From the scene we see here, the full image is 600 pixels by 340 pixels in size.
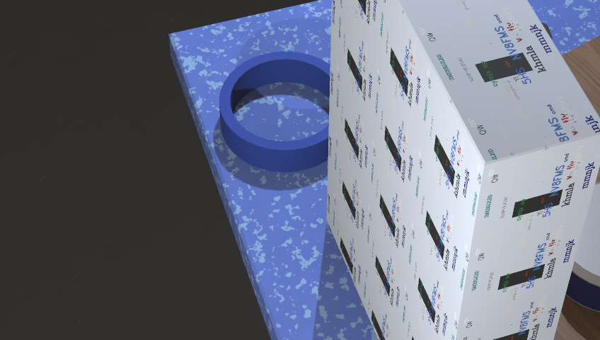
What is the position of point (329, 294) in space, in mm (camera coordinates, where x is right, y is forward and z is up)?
(19, 894, -80)

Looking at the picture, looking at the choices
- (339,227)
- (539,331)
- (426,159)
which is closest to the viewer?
(426,159)

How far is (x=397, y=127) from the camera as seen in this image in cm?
70.7

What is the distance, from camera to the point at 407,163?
706mm

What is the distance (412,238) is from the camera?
733mm

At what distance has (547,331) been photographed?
728 mm

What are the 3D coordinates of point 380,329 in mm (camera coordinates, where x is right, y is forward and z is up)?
(49, 857, -98)

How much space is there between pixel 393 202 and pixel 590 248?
0.180 m

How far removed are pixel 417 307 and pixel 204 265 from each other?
49.54 inches

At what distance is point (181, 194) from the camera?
2.079 m

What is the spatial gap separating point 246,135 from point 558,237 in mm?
333

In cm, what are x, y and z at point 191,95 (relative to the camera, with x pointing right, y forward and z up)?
(-7.8, 100.3, 5.3)

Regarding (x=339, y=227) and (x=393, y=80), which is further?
(x=339, y=227)

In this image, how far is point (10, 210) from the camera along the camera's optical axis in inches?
81.12

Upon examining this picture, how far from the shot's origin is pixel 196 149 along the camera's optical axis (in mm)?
2134

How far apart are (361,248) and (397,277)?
0.073 m

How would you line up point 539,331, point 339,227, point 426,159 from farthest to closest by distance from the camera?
point 339,227 → point 539,331 → point 426,159

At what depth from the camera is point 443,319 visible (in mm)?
714

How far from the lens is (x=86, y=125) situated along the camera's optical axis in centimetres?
216.3

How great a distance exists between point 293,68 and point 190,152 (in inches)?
45.07

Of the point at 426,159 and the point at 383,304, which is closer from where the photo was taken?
the point at 426,159

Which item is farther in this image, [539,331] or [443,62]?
[539,331]

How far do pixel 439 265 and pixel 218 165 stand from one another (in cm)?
29.8
